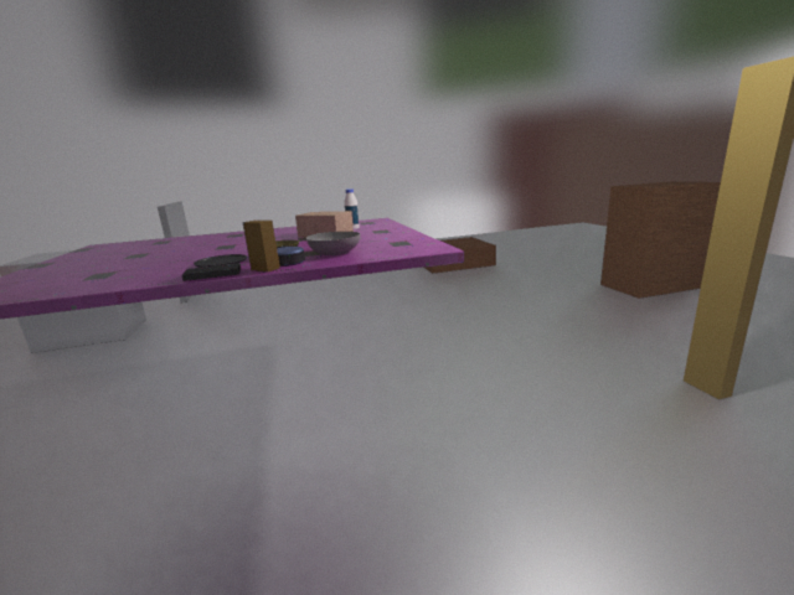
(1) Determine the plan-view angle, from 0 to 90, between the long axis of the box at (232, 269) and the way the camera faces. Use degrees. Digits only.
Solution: 75
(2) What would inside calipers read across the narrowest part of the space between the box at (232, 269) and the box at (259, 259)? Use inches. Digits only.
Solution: 1
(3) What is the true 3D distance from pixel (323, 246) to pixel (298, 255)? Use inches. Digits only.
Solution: 3
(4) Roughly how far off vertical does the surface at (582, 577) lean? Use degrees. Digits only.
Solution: 90
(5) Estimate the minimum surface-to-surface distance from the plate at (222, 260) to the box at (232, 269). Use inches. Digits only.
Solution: 1
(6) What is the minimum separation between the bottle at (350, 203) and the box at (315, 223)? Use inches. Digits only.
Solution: 4
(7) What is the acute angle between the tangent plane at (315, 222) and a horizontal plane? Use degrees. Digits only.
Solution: 89
